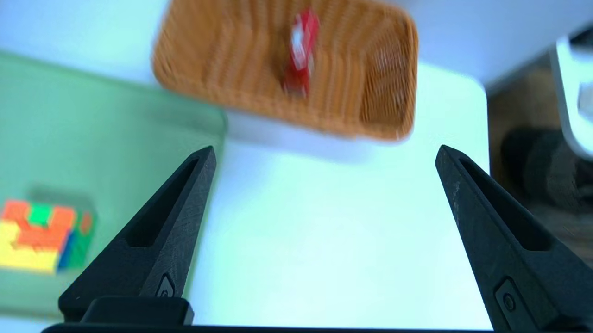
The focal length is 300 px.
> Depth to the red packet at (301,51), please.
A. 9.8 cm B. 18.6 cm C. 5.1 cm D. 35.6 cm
D
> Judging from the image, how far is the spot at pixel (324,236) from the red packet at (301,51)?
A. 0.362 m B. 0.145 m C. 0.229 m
C
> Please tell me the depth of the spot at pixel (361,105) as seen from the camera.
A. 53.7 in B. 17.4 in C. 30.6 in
B
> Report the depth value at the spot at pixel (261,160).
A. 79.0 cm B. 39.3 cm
B
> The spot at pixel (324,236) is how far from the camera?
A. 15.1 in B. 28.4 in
A
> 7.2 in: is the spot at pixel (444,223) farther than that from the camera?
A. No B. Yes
B
